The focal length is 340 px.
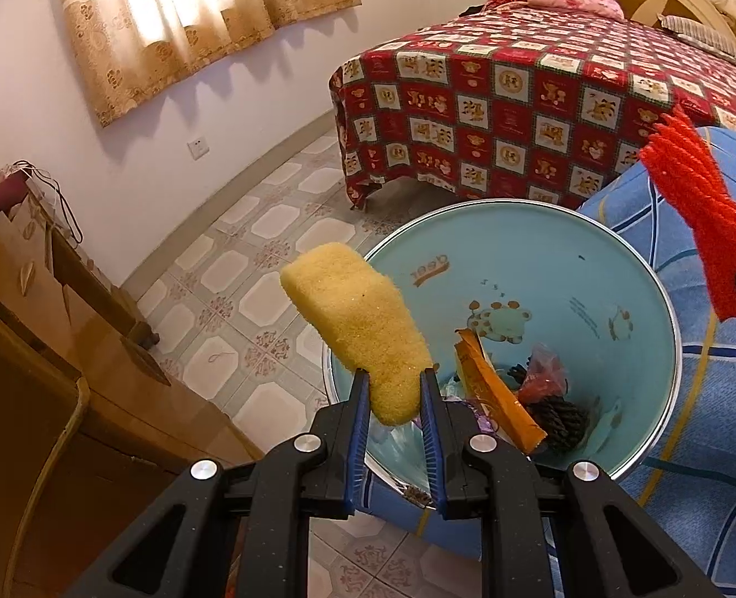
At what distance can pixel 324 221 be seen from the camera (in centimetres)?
127.5

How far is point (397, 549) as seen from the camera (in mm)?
568

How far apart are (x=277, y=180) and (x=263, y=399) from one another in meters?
1.121

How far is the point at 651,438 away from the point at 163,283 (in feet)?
5.237

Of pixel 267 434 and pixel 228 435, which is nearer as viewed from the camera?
pixel 228 435

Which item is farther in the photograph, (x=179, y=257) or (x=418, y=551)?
(x=179, y=257)

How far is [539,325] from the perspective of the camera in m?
0.312

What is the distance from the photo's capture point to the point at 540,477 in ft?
0.211

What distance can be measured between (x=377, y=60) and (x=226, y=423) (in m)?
0.993

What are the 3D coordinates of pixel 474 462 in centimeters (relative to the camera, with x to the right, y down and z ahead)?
(2.4, 3.9, 7.0)

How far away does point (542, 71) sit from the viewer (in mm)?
502

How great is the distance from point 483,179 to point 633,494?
832mm

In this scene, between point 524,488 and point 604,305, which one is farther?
point 604,305

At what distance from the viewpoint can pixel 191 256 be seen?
136.9cm

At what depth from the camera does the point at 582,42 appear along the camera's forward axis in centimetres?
60.3

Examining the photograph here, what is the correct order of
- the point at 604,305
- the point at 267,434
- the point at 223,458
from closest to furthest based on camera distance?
the point at 604,305
the point at 223,458
the point at 267,434

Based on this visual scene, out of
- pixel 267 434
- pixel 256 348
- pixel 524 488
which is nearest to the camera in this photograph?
pixel 524 488

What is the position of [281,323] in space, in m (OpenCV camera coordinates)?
(-0.264, 0.076, 1.018)

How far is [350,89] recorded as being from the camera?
33.24 inches

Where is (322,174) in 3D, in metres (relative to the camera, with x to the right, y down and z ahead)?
(-0.220, -0.577, 1.504)

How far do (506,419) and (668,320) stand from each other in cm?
16.8

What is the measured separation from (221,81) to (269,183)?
57.8cm

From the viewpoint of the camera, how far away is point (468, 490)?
0.063 metres
